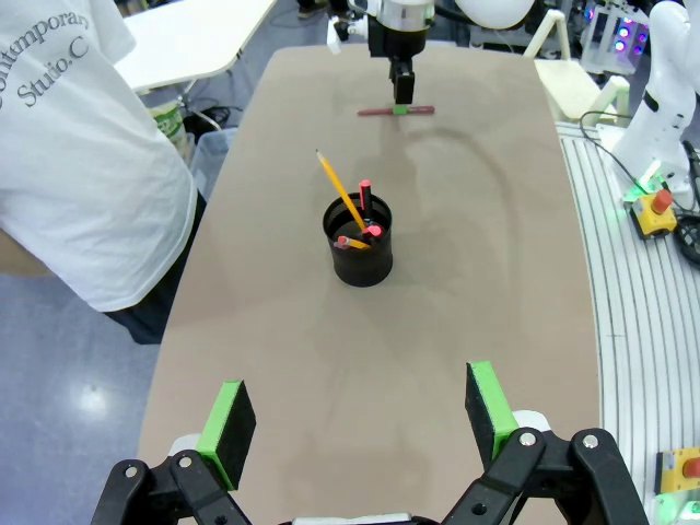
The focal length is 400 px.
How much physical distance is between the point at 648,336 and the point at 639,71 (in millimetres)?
2737

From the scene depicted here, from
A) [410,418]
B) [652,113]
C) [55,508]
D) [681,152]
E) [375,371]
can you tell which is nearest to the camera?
[410,418]

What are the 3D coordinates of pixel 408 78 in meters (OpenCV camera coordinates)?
(0.086, -0.296, 0.558)

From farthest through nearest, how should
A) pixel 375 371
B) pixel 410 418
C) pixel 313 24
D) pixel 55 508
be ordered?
1. pixel 313 24
2. pixel 55 508
3. pixel 375 371
4. pixel 410 418

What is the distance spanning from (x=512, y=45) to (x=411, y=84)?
2086 millimetres

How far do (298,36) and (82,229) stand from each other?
2596 millimetres

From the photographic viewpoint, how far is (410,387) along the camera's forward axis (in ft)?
1.53

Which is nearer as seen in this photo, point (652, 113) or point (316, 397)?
point (316, 397)

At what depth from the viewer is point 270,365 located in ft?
1.62

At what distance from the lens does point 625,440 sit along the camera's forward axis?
50.3cm

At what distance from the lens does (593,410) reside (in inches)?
16.51

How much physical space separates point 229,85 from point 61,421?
7.189 ft

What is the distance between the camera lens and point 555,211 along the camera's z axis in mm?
561

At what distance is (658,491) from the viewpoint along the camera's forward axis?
0.43m

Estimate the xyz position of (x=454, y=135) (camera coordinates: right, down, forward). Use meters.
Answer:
(0.178, -0.236, 0.650)

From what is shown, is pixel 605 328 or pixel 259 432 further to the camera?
pixel 605 328

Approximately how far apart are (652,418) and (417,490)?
17.87 inches

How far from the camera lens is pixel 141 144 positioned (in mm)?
538

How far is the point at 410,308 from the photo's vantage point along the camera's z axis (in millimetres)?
513

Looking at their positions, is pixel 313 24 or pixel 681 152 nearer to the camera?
pixel 681 152

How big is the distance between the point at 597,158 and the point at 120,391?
1890 millimetres

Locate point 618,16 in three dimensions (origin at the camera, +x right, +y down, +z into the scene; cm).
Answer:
(172.5, -164.5, 175.8)

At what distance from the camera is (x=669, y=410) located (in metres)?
0.51
